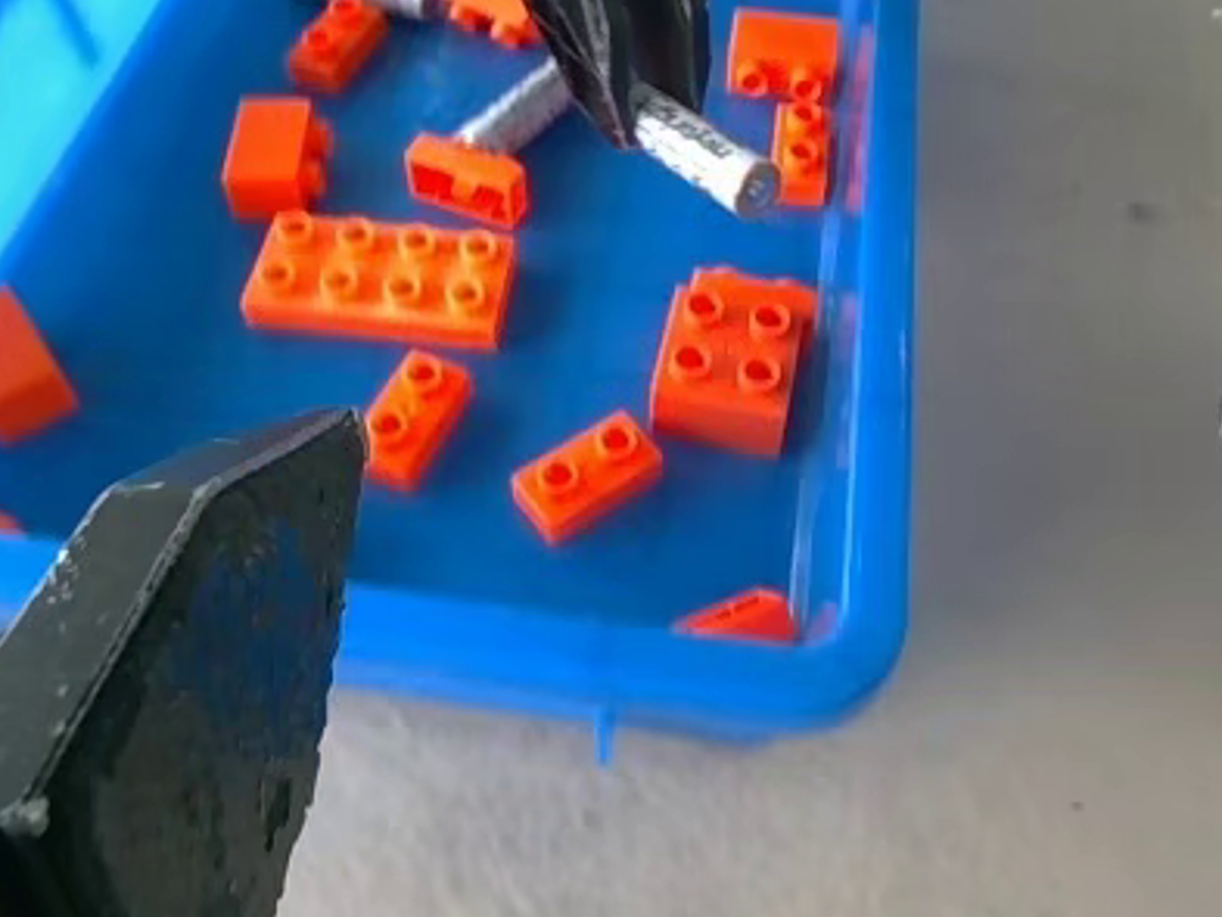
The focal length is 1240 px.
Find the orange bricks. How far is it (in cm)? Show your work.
Location: (380, 275)
Edge pixels: (253, 268), (509, 292)
Span in the image = sqrt((509 - 253)^2 + (292 - 268)^2) = 257 px
Actual span ≈ 5.9 cm
Depth = focal length * actual span / span in the image = 1240 * 5.9 / 257 = 28.5 cm
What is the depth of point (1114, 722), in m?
0.24
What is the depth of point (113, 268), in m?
0.29
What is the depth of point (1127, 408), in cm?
28.9
